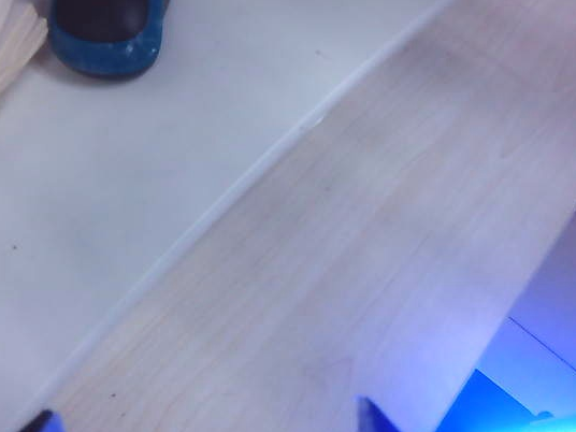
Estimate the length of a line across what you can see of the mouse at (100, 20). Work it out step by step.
True size ≈ 5.3 cm
Opposite edges: (49, 20), (163, 20)
Size in the image = 163 - 49 = 114 px
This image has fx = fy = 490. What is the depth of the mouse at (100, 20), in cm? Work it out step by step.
Distance = focal length × true size / size in the image = 490 × 5.3 / 114 = 22.8 cm
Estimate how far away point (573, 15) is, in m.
0.382
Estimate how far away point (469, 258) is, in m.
0.297
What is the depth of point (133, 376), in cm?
25.5
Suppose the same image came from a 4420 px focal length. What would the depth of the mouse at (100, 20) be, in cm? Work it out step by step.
Distance = focal length × true size / size in the image = 4420 × 5.3 / 114 = 205.5 cm
